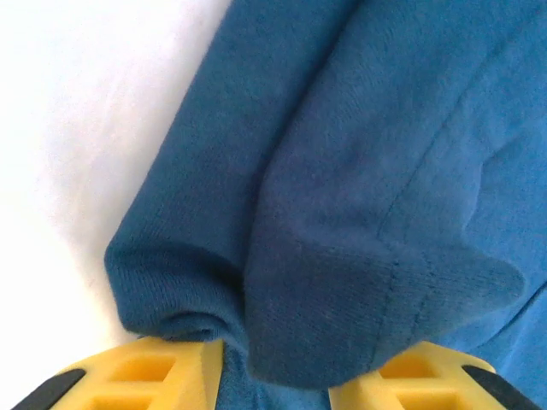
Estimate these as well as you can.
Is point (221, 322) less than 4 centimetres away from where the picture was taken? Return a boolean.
false

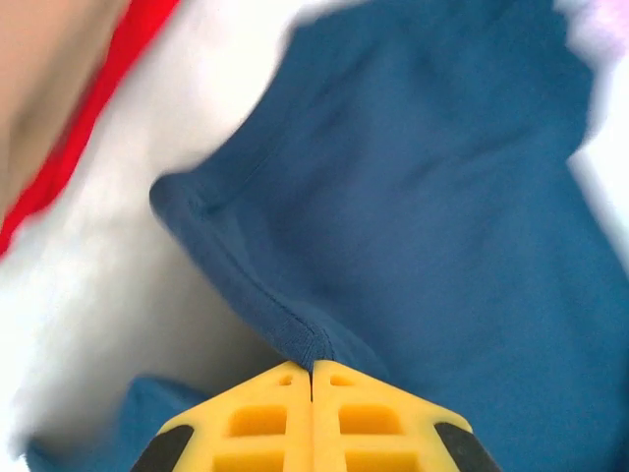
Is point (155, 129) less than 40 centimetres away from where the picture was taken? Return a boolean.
true

